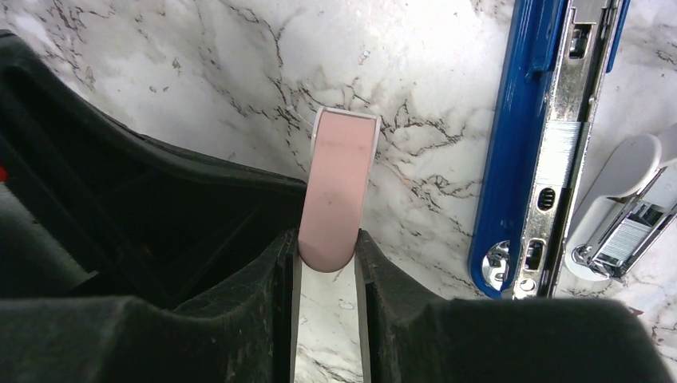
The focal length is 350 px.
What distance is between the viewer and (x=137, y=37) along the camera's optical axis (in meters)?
0.174

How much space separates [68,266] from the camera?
0.078 metres

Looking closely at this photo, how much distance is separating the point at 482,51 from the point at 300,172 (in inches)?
3.92

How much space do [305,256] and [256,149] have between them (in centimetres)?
7.5

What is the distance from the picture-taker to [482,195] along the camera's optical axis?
0.159 m

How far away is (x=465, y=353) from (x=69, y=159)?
8.9 centimetres

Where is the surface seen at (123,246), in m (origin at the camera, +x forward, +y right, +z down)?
(0.087, -0.055, 0.013)

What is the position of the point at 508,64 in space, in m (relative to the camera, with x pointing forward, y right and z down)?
(0.139, 0.068, -0.052)

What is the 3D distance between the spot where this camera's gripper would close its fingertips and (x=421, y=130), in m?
0.064

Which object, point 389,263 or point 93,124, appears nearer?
point 93,124

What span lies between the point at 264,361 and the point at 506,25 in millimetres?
148

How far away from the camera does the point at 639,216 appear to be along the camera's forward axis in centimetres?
13.4

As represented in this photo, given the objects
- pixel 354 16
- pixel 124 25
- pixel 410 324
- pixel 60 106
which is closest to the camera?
pixel 410 324

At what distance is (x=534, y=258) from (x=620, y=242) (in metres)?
0.039

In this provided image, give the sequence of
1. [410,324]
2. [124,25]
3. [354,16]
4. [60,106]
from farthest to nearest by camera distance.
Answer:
1. [124,25]
2. [354,16]
3. [60,106]
4. [410,324]

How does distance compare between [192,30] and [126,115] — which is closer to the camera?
[192,30]

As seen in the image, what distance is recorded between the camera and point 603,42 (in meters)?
0.113

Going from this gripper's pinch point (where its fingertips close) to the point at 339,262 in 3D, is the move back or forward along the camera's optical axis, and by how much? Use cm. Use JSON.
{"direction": "back", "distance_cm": 2.2}

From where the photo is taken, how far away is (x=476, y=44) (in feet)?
0.470

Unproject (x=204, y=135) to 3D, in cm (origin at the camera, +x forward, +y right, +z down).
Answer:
(18.3, -7.2, -3.1)

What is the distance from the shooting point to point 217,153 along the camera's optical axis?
18.5cm

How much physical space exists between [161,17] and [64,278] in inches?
5.56

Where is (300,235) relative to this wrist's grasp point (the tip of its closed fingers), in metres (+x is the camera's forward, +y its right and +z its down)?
(-0.021, -0.009, -0.003)

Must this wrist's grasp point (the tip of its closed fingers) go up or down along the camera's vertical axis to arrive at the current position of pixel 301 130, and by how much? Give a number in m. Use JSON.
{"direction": "up", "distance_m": 0.050}

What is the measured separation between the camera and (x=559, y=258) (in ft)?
0.434

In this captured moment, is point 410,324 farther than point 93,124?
No

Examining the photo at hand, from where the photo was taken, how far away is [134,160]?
8.8 centimetres
